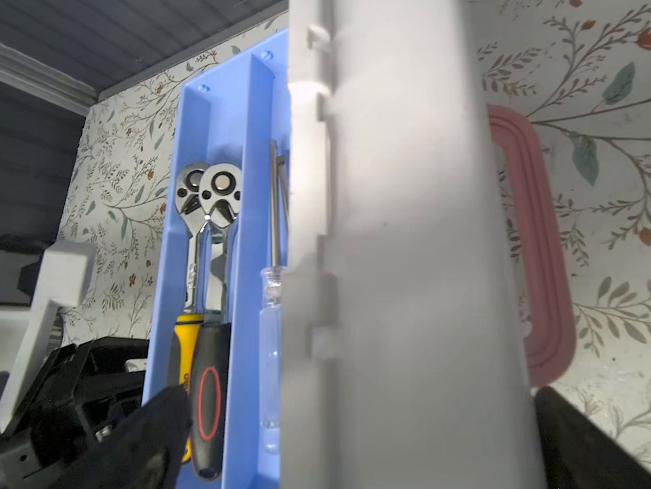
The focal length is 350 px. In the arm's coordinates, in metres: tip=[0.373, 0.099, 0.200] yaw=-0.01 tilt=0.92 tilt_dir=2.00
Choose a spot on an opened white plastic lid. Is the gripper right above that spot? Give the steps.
Opened white plastic lid: at (406, 228)
Spot straight below the gripper: (484, 363)
Offset right in the picture ≈ 0.025 m, after correcting for the viewing angle (in raw pixels, the point is left of the landing spot)
Offset up in the picture ≈ 0.039 m
Picture right, in the arm's axes = (cos(yaw), sin(yaw)) = (cos(-0.01), sin(-0.01)) = (1.000, -0.010)
Picture up, in the arm's axes = (-sin(yaw), cos(yaw)) = (0.010, 1.000)
Move = offset right × picture right + offset up × picture up = 0.025 × (1.000, -0.010) + 0.039 × (0.010, 1.000) = (0.025, 0.039) m
Goal = tip + move = (0.373, 0.099) + (0.025, 0.039) = (0.398, 0.138) m
Distance to move = √(0.025² + 0.039²) = 0.046 m
Lined up (within 0.02 m)? 0.046 ≥ 0.02, so no
